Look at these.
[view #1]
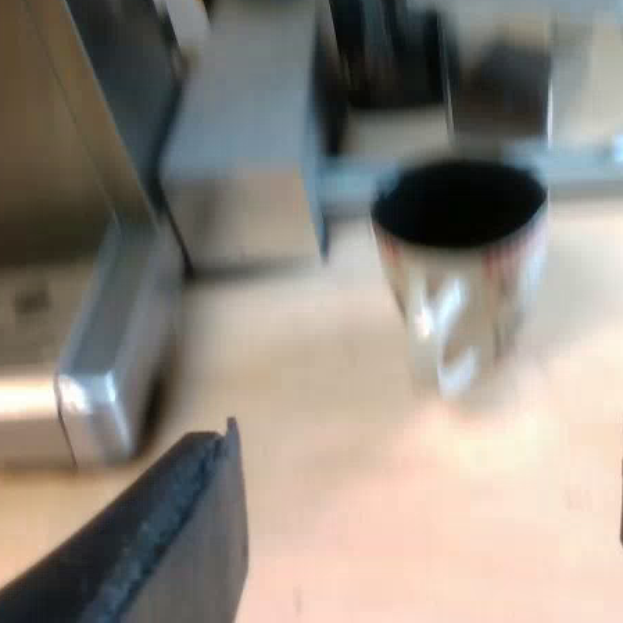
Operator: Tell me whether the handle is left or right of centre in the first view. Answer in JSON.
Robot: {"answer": "right"}
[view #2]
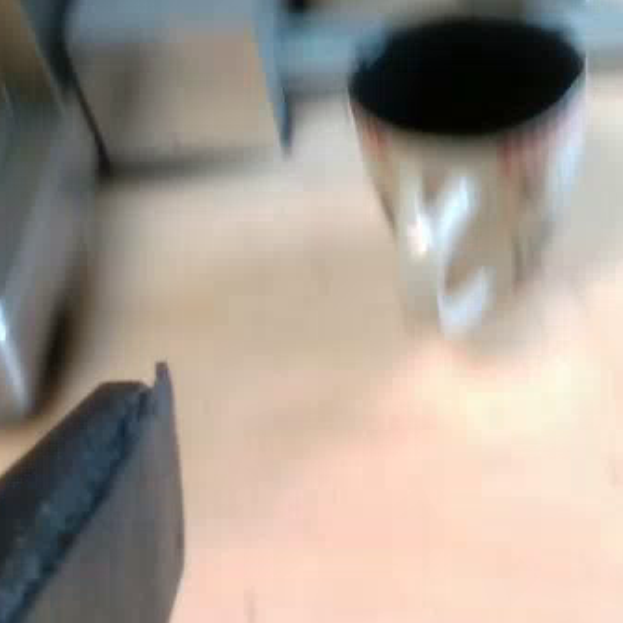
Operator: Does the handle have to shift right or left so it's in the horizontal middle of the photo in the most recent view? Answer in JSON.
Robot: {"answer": "left"}
